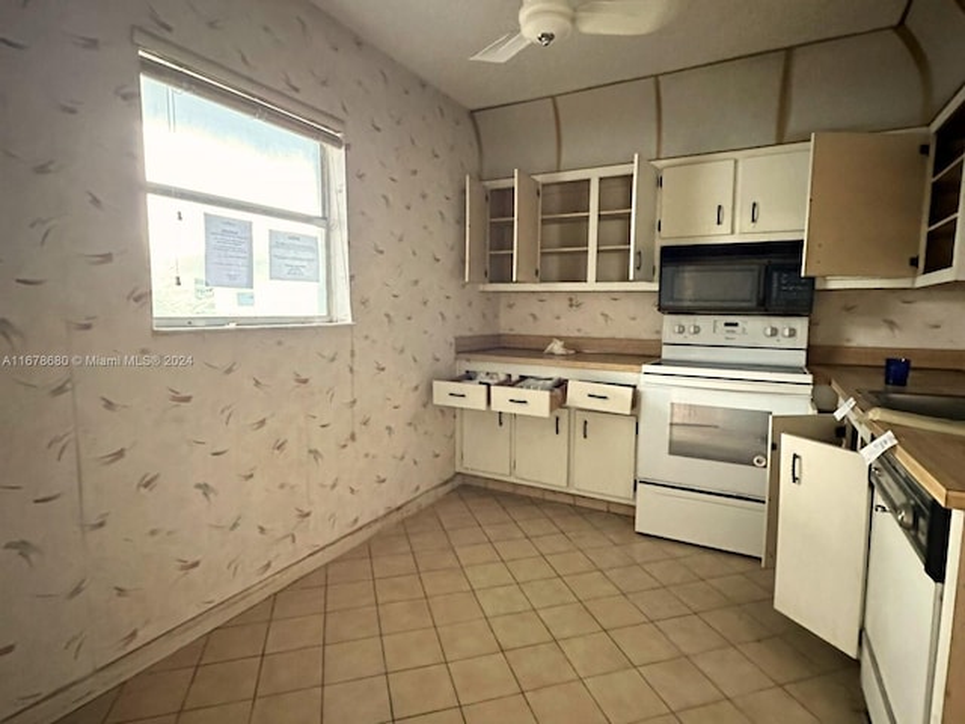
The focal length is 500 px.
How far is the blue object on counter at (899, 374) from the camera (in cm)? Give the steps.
Edges: (897, 357), (897, 387)
Real size ≈ 12.5 cm
Apparent size = 387 − 357 = 30 px
Depth = focal length × real size / apparent size = 500 × 12.5 / 30 = 208.3 cm
